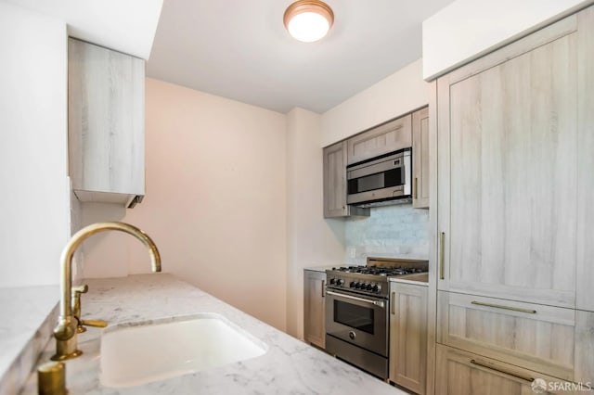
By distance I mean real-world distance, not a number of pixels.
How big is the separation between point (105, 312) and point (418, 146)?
2.30 meters

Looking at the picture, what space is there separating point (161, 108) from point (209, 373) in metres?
2.61

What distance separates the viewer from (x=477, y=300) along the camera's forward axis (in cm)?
169

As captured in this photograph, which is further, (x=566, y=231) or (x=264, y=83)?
(x=264, y=83)

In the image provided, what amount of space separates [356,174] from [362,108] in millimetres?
643

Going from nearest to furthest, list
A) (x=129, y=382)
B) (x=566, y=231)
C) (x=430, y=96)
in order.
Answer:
1. (x=129, y=382)
2. (x=566, y=231)
3. (x=430, y=96)

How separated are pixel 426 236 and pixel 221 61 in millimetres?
2278

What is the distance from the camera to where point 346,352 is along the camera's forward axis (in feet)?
8.46

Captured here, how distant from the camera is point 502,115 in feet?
5.39

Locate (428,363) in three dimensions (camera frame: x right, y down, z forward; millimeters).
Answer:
(820, 1034, 1912)

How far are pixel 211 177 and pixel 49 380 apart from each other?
2500 mm

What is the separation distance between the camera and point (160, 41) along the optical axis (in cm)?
219

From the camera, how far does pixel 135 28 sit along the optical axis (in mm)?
1530

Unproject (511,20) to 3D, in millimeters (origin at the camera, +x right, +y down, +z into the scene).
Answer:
(1110, -914, 1583)

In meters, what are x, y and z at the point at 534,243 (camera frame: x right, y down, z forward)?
(1.16, 0.23, 1.50)

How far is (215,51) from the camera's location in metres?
2.31

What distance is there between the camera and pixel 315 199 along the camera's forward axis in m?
3.38

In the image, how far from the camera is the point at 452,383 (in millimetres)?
1783

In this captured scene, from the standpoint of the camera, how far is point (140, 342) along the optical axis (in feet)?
3.51

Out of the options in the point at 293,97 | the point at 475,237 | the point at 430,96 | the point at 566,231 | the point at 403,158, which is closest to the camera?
the point at 566,231

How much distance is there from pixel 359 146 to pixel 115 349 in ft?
8.34

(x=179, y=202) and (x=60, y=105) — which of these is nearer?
(x=60, y=105)

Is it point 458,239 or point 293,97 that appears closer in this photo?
point 458,239
